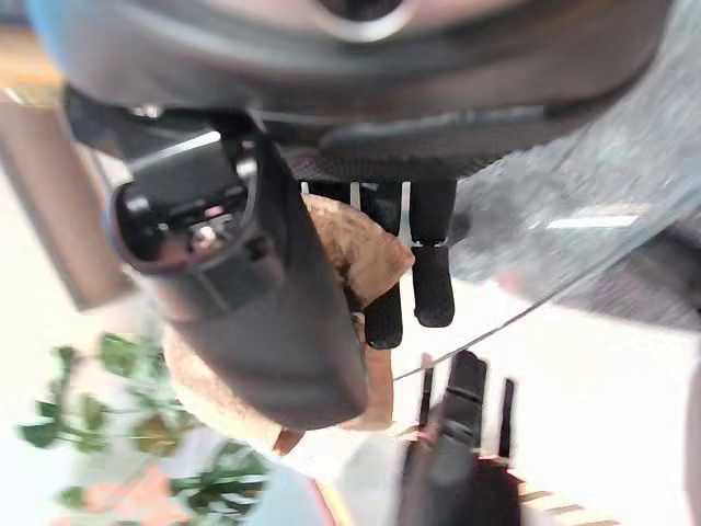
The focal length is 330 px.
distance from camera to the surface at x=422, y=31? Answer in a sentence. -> The surface at x=422, y=31 appears at a camera distance of 40 millimetres.
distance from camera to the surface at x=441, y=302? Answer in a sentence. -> The surface at x=441, y=302 appears at a camera distance of 141 millimetres.
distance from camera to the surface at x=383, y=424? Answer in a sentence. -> The surface at x=383, y=424 appears at a camera distance of 143 millimetres.
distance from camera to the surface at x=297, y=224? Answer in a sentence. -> The surface at x=297, y=224 appears at a camera distance of 68 millimetres.
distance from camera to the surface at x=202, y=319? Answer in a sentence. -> The surface at x=202, y=319 appears at a camera distance of 65 millimetres.
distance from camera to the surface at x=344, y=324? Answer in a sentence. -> The surface at x=344, y=324 appears at a camera distance of 90 millimetres.
